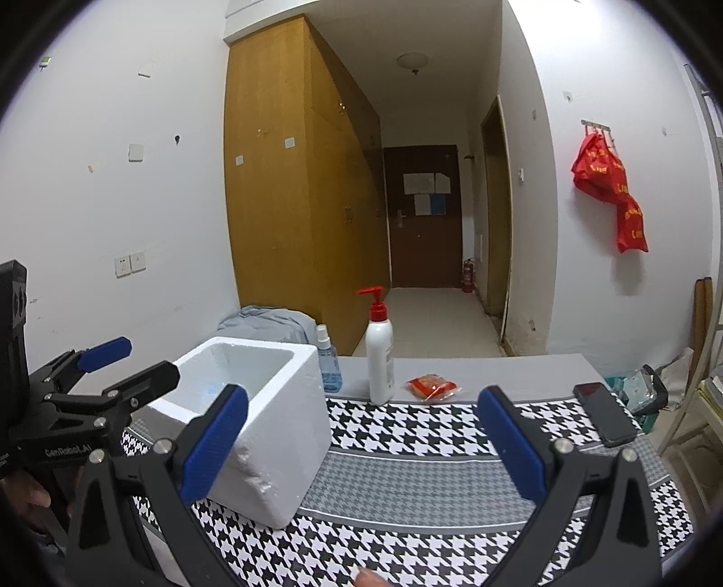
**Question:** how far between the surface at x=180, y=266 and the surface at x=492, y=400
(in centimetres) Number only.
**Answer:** 152.8

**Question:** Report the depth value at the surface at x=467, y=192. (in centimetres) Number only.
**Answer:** 339.1

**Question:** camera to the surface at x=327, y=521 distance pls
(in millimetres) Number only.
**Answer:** 247

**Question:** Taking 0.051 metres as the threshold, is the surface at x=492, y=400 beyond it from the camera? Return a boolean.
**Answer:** True

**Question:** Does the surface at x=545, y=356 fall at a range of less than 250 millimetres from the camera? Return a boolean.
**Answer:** False

